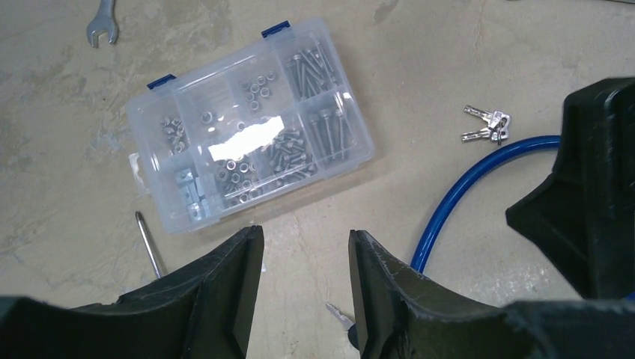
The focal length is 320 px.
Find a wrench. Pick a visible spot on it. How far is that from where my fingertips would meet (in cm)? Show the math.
Where the fingertips would meet: pixel (305, 235), depth ≈ 14.8 cm
Wrench: pixel (102, 25), depth ≈ 35.1 cm
Forward = object depth - fingertip depth = 35.1 - 14.8 = 20.3 cm
Right of the fingertips ≈ -23.5 cm
Down from the fingertips ≈ -19.7 cm
Total distance = sqrt(forward^2 + right^2 + down^2) = sqrt(20.3^2 + (-23.5)^2 + (-19.7)^2) = 36.8 cm
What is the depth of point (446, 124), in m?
0.300
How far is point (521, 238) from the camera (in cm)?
28.5
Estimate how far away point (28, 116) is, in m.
0.362
